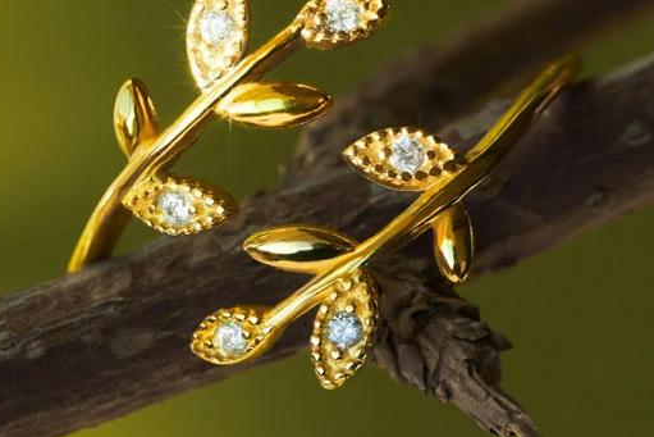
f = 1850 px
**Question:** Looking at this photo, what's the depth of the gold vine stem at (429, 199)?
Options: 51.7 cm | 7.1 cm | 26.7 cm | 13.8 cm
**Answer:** 7.1 cm

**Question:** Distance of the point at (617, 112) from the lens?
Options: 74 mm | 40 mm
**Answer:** 74 mm

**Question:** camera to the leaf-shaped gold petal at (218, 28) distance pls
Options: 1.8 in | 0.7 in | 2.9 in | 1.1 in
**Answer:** 2.9 in

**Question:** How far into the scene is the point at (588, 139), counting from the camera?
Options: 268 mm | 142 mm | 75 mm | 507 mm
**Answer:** 75 mm

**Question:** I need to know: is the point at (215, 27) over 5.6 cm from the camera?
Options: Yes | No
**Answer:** Yes

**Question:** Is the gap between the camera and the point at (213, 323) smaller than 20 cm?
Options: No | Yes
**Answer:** Yes

